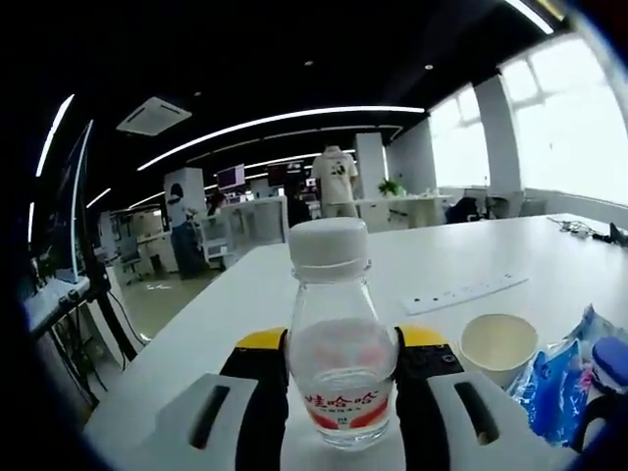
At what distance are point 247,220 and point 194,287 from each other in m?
1.945

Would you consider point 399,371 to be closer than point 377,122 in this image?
Yes

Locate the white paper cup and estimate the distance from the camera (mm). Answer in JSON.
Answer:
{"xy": [497, 344], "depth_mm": 113}

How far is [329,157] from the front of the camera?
2.363 metres

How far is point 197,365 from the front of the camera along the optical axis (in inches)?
7.90

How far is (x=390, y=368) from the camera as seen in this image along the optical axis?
7.7cm

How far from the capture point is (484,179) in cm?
253.5

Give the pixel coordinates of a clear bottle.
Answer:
(341, 343)

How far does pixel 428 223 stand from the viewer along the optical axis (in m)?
3.121

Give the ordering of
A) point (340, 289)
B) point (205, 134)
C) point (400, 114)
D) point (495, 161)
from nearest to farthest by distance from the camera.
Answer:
point (340, 289) → point (495, 161) → point (205, 134) → point (400, 114)

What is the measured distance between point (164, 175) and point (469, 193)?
22.021 ft

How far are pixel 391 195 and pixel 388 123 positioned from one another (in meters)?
2.699

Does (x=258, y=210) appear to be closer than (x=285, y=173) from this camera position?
Yes

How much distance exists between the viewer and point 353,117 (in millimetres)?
4496

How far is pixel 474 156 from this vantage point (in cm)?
263.3

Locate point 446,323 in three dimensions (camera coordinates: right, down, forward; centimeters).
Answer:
(16.1, 11.6, 25.0)

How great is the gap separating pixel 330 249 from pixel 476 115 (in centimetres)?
372.2

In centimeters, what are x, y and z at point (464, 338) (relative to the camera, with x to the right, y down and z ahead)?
(10.2, 7.5, 12.7)

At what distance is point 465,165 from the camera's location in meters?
2.917
